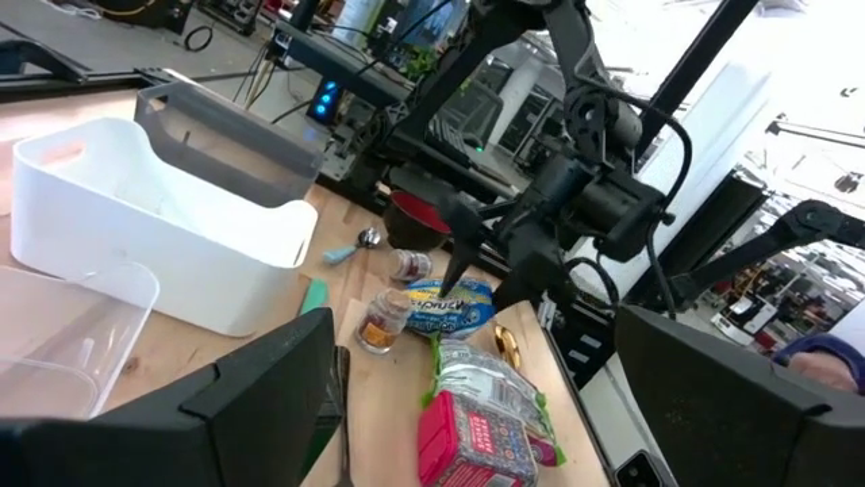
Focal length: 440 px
**Question:** How much distance separates the camera from the small spice bottle near x=388, y=310? I need it in mm. A rough figure will do. Number only.
**Answer:** 419

**Question:** Verify: width of the small spice bottle near x=388, y=310 > 70 millimeters?
**Answer:** No

**Question:** Give the 3D distance separating the small spice bottle near x=388, y=310 and the spoon near x=368, y=237. I need it in mm. A rough figure will do. Number only.
**Answer:** 227

**Question:** Give the depth of the spoon near x=368, y=237 relative to the camera. I need it in mm. A rough figure will do. Number only.
**Answer:** 628

**Question:** What length does the small spice bottle near x=388, y=310 have? I need it in mm. A rough figure will do. Number only.
**Answer:** 65

